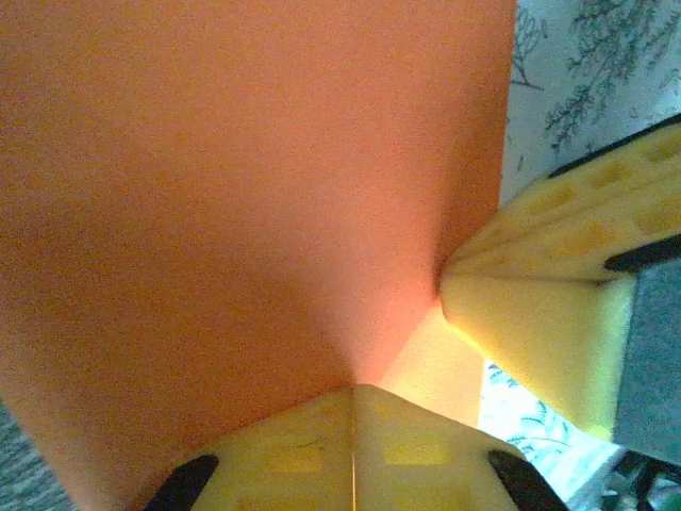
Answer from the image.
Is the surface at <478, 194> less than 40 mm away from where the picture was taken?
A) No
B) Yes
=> A
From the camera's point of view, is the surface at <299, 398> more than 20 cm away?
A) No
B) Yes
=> A
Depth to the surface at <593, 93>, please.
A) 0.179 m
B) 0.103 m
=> B
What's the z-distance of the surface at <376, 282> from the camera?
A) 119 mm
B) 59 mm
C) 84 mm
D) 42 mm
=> C
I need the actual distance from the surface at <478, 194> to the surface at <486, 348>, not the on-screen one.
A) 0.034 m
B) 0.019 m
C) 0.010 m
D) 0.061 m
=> A
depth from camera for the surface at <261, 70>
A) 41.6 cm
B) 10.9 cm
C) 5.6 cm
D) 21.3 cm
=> C
